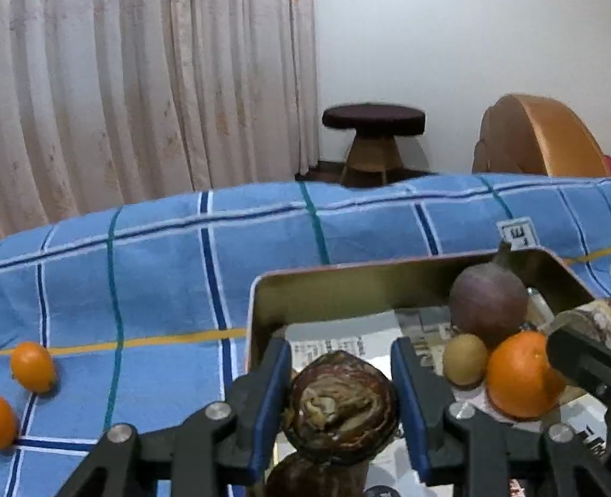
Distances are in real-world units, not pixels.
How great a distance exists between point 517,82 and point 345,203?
7.592 ft

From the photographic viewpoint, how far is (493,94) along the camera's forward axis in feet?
6.10

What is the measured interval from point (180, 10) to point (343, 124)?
108.1 centimetres

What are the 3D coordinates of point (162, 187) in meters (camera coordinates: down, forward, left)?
(-0.239, 1.219, 0.562)

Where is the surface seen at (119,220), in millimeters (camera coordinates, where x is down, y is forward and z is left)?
(-23, 237, 148)

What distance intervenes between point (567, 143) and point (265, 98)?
1537 mm

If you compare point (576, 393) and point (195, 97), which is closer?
point (576, 393)

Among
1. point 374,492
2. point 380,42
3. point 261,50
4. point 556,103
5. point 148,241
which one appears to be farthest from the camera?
point 380,42

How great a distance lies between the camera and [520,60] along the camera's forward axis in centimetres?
164.4

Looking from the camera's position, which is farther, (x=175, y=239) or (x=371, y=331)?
(x=175, y=239)

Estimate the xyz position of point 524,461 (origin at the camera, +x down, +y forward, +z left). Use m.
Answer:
(0.050, 0.054, -0.050)

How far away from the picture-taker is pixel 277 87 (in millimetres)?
1814

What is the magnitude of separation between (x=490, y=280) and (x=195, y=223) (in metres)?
0.20

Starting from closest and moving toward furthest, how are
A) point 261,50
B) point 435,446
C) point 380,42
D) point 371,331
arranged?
point 435,446 < point 371,331 < point 261,50 < point 380,42

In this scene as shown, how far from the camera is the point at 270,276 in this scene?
0.19m

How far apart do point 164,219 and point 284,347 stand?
16.7 cm

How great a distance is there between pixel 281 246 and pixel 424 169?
7.714 ft

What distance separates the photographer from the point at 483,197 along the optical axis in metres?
0.24

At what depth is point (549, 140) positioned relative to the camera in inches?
34.45

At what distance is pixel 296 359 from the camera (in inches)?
7.50

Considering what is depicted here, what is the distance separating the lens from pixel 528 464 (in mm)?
54

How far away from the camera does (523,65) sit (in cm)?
165.4

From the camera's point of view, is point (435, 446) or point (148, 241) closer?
point (435, 446)
